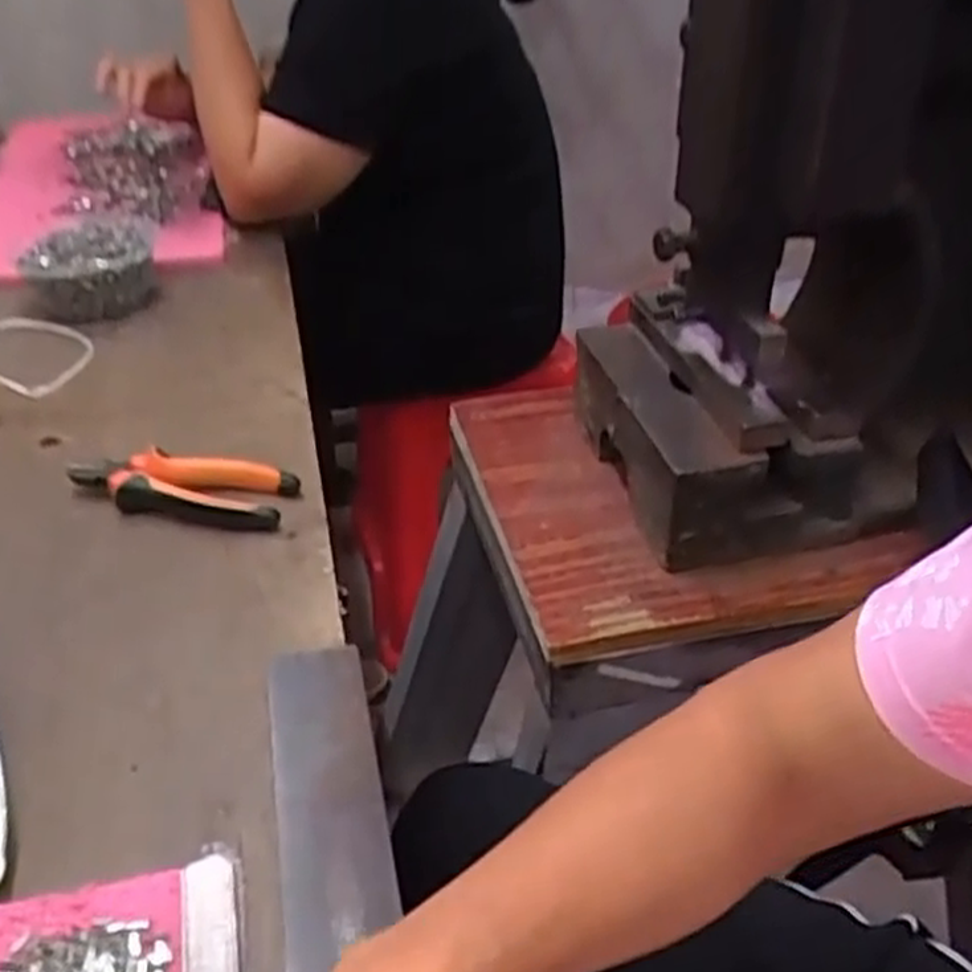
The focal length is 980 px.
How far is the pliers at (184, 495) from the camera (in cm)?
64.9
